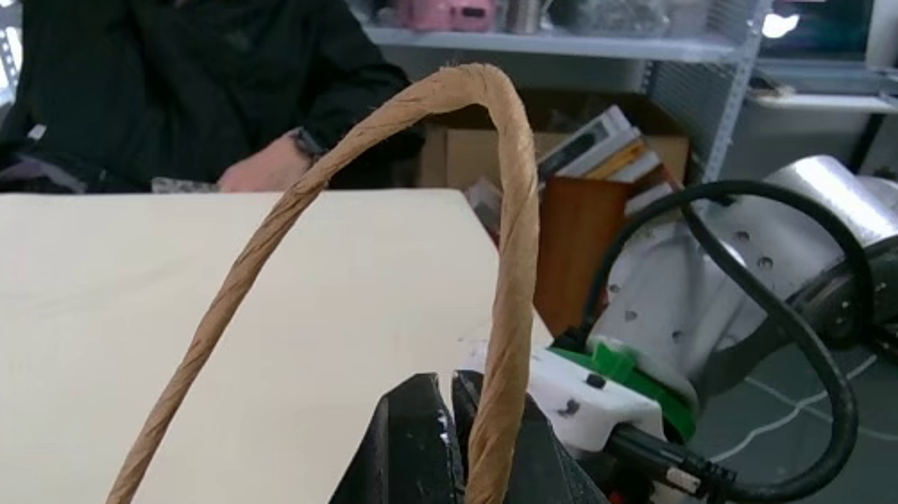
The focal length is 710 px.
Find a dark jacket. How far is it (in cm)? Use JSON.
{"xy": [186, 49], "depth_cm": 88.6}
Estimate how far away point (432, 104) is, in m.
0.079
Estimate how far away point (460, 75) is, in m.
0.073
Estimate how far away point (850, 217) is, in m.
0.257
